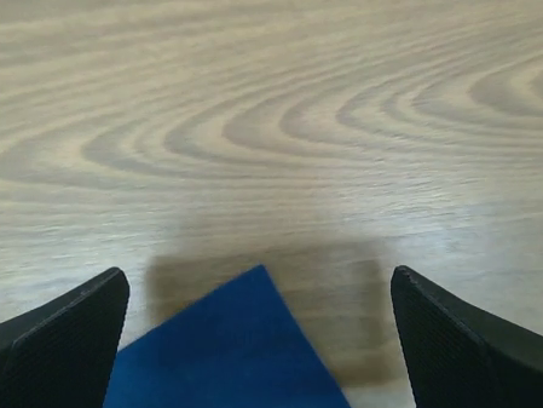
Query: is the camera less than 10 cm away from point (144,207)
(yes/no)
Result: no
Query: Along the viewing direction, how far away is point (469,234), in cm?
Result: roughly 16.0 cm
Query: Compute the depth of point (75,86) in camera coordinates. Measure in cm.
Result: roughly 16.8 cm
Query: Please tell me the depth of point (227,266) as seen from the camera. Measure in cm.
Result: roughly 16.3 cm
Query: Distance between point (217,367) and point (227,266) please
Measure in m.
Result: roughly 0.034 m
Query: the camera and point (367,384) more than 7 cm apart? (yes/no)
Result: yes
